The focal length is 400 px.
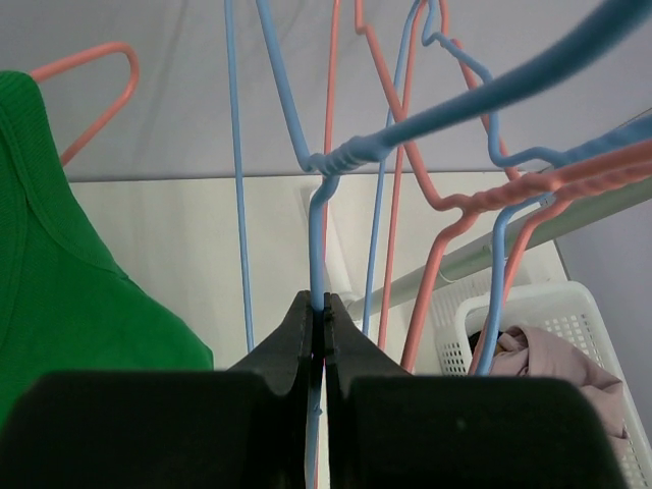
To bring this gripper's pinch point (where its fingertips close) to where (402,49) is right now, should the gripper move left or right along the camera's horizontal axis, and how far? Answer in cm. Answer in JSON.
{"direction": "right", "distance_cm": 7.3}

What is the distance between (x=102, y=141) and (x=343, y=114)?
0.269m

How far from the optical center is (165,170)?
19.98 inches

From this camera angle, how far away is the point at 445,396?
33mm

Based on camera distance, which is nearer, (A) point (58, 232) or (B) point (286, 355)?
(B) point (286, 355)

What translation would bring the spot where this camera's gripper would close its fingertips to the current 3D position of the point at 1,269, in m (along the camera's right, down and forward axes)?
(-0.139, -0.010, 0.021)

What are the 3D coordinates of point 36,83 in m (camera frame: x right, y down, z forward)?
(-0.113, -0.064, 0.152)

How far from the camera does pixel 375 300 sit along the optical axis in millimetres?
446

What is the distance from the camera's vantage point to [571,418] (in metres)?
0.032

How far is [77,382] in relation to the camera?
33 millimetres

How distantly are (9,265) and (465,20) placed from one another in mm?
393

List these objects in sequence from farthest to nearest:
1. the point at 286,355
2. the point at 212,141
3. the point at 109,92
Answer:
the point at 212,141
the point at 109,92
the point at 286,355

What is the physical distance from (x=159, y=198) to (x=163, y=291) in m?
0.123

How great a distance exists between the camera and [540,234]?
23.1 cm

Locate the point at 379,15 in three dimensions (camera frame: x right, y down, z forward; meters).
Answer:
(0.044, -0.198, 0.335)

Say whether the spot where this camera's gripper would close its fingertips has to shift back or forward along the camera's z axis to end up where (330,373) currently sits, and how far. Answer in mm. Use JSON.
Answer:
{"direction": "back", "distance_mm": 73}

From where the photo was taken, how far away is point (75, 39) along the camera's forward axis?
29.8 centimetres

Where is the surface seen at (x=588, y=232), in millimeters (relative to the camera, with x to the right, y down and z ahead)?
(513, -30, 773)

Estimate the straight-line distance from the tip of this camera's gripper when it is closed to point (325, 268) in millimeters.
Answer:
409

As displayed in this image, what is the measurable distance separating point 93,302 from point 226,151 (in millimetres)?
298

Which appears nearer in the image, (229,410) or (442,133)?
(229,410)

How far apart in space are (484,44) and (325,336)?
0.411 m

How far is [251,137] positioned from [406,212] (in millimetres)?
290

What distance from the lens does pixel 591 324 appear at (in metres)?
0.587

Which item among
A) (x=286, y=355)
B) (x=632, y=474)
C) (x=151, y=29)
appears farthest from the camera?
(x=632, y=474)

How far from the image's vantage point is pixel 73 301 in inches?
8.81

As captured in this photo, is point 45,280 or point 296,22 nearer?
point 45,280
